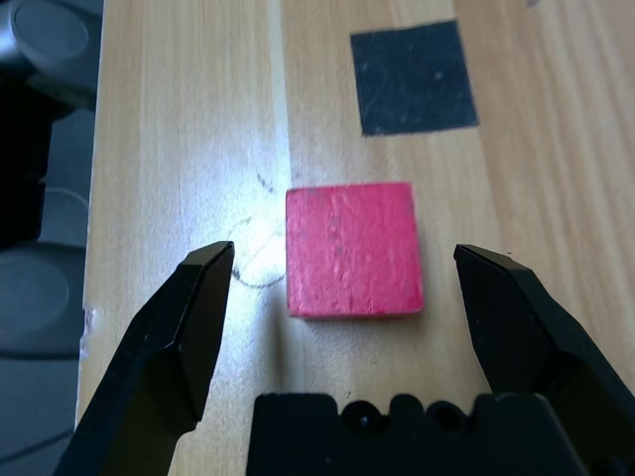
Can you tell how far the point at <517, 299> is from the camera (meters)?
0.092
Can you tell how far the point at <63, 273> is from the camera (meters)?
0.306
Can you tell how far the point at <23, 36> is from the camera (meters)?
0.336
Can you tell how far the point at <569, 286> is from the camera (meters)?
0.144
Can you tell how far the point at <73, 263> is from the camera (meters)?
0.315
